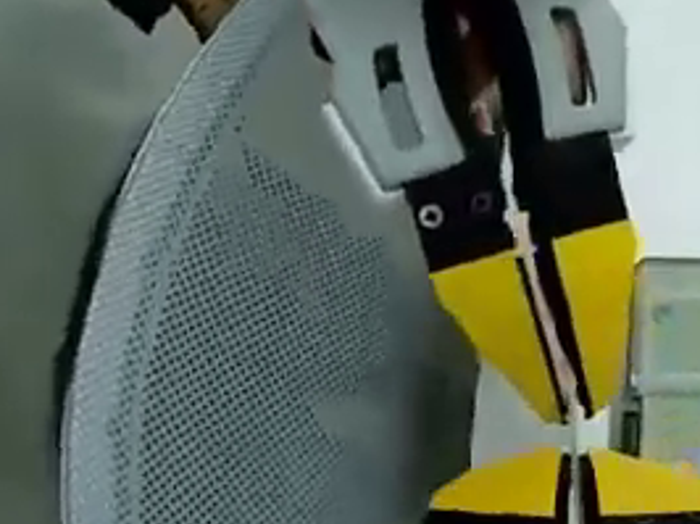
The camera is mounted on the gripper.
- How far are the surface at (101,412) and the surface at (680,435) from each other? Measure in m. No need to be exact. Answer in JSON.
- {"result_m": 0.26}
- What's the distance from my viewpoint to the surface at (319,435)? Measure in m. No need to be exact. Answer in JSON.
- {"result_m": 0.28}
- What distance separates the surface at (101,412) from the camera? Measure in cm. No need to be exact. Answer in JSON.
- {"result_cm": 21}
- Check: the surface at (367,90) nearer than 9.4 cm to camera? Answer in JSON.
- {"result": false}
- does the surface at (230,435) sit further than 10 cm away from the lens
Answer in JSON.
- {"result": true}
